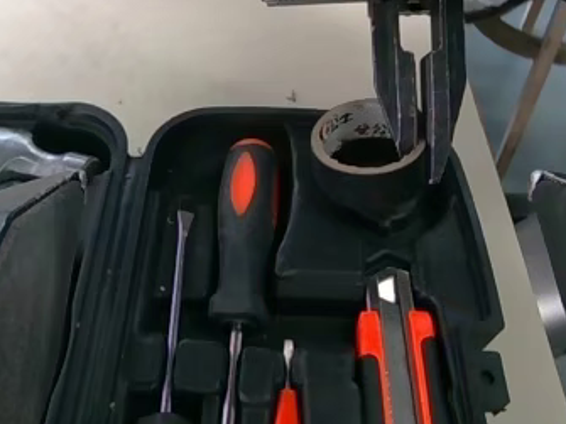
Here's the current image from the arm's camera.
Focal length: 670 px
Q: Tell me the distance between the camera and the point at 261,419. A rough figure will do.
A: 24 centimetres.
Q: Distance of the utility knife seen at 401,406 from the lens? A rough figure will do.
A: 24 centimetres.
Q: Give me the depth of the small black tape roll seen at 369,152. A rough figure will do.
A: 30 centimetres.
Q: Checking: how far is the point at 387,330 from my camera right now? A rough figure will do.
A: 25 centimetres.
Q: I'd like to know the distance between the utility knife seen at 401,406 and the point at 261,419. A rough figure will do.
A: 5 centimetres.
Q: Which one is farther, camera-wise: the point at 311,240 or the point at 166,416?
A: The point at 311,240.
